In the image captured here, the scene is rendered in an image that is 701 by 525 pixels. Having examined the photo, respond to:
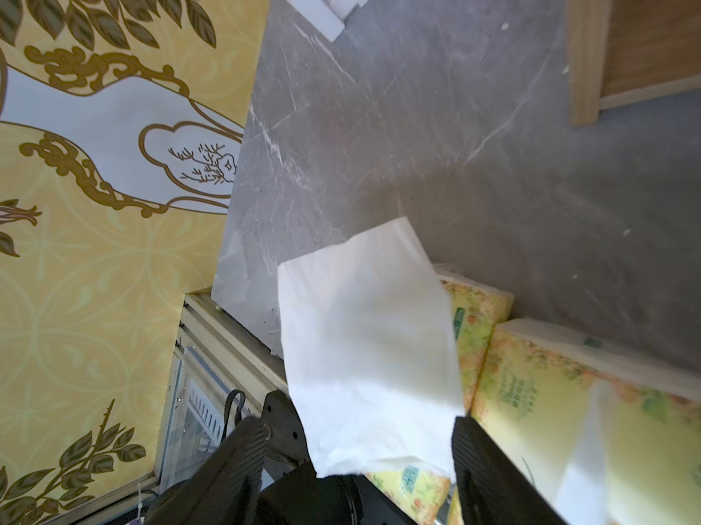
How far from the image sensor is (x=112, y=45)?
295mm

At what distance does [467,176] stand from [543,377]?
122mm

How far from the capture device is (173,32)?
0.329 metres

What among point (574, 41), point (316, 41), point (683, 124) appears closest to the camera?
point (574, 41)

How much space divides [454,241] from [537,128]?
0.252 feet

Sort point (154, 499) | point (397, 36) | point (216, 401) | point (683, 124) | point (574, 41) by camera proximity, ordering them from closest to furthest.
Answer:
point (574, 41) → point (683, 124) → point (397, 36) → point (216, 401) → point (154, 499)

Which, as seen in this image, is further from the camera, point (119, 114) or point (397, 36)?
point (119, 114)

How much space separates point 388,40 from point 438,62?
0.174 ft

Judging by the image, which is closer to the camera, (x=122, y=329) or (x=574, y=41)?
(x=574, y=41)

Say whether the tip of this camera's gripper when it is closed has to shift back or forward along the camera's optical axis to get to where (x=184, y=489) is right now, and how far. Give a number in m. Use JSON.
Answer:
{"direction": "back", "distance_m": 0.029}

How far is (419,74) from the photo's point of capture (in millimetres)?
222

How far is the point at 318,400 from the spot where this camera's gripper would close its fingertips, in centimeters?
6.2

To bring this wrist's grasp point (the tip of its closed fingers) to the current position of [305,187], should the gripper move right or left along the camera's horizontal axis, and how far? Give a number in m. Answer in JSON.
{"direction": "left", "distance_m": 0.045}

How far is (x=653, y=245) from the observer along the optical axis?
0.141 m

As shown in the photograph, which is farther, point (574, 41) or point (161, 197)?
point (161, 197)

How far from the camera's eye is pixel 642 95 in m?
0.134

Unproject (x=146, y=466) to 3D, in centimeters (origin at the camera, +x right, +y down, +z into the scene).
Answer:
(-30.3, 28.2, 43.8)

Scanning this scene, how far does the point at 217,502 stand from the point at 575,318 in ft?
0.583

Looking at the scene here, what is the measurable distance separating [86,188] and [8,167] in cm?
5.3

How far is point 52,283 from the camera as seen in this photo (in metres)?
0.310

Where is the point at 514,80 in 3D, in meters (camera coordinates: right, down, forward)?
(0.101, -0.105, 0.182)

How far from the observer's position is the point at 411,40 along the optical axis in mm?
228

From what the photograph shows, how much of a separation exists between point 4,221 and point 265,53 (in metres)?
0.298

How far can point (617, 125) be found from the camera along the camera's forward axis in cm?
15.2

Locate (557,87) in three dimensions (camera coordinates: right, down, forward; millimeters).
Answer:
(119, -93, 168)

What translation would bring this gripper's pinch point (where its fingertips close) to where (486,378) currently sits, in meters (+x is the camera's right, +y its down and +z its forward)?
(0.064, 0.002, 0.048)

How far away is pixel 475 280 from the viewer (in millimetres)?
189
